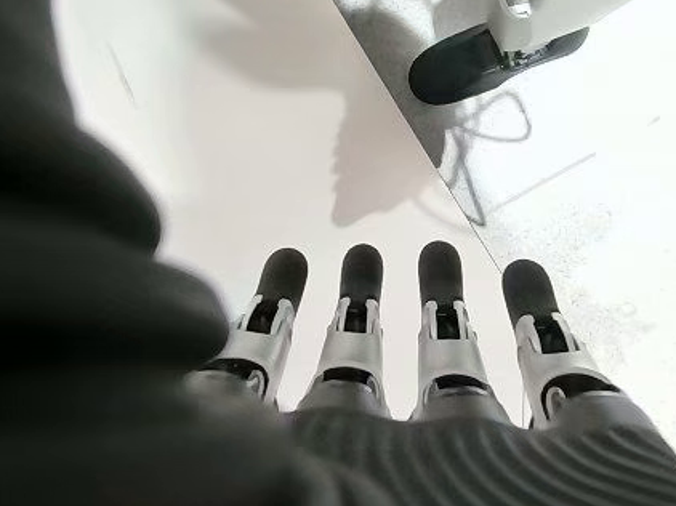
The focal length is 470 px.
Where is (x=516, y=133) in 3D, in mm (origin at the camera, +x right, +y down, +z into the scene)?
(183, -122, 484)

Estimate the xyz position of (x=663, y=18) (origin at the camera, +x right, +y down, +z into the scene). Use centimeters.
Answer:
(29.0, -20.9, 41.7)

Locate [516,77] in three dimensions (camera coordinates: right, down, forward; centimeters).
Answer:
(17.7, -17.4, 47.2)

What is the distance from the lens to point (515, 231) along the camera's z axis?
1.664 feet

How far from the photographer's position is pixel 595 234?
1.567ft

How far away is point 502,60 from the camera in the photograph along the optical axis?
1.468 ft

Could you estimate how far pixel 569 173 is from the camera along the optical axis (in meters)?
0.474

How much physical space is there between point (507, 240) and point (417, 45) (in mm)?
226

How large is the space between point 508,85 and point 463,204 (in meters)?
0.126

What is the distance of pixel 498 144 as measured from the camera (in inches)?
19.41

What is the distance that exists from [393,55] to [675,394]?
0.467 meters

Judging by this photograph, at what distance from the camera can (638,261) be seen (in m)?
0.468

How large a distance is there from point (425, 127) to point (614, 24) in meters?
0.194

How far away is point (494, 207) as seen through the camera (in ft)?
1.669

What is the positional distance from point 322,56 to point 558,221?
0.295 m

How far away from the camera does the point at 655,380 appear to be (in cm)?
48.6

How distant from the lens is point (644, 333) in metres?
0.480

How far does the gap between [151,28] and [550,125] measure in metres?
0.394
